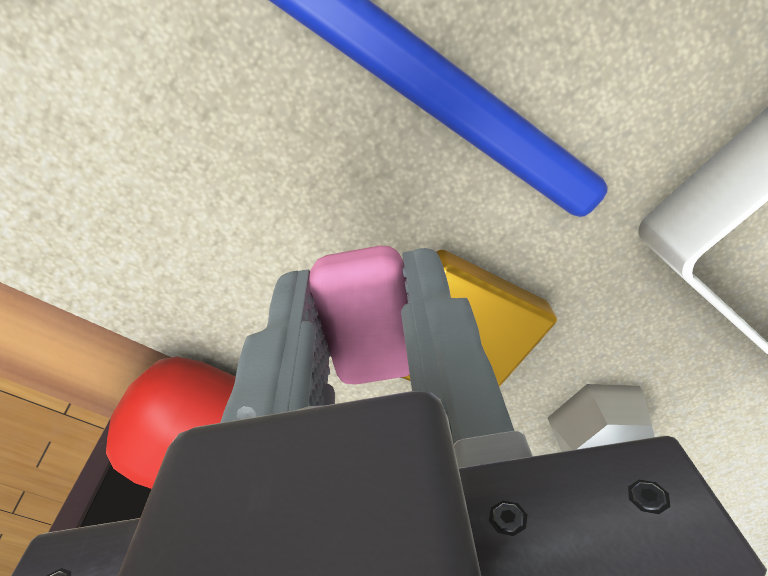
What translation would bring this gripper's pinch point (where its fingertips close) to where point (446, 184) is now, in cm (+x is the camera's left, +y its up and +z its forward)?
(-3.0, 4.3, 3.6)

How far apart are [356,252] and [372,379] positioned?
0.042 metres

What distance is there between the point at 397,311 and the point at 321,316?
0.073 feet

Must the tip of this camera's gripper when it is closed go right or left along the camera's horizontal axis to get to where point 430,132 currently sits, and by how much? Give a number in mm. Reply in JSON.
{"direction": "right", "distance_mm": 23}

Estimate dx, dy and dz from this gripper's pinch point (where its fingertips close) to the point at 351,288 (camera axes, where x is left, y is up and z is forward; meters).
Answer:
(0.003, 0.003, -0.018)

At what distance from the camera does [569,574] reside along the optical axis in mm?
57

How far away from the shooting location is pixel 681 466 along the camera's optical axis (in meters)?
0.066

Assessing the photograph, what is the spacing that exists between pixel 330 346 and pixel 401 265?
34 mm

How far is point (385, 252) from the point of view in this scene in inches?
5.64

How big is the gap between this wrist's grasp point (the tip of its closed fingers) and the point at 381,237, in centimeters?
5.2

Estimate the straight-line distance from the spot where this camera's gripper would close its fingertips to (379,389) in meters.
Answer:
0.102

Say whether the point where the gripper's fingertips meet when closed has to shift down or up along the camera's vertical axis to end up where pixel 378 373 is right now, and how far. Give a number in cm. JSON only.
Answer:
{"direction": "down", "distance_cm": 2.4}

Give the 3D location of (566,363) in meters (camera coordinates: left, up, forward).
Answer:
(-0.089, -0.037, 0.246)

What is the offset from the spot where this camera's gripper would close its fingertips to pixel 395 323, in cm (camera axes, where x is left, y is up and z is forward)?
(-0.9, -0.7, -1.0)

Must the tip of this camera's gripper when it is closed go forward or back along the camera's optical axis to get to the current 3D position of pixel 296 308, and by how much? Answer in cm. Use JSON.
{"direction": "back", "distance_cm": 2.5}

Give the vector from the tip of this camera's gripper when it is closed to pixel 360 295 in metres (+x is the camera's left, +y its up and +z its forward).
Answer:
(0.000, 0.001, -0.016)

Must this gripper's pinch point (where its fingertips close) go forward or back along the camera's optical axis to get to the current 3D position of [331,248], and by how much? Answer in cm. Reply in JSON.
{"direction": "forward", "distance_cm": 4.8}

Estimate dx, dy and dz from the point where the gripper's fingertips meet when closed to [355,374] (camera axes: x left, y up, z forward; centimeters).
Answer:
(0.3, -2.4, -0.1)

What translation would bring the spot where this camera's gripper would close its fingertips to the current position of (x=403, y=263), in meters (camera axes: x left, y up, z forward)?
(-0.012, 0.010, -0.012)

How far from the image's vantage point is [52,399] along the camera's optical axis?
4.468ft
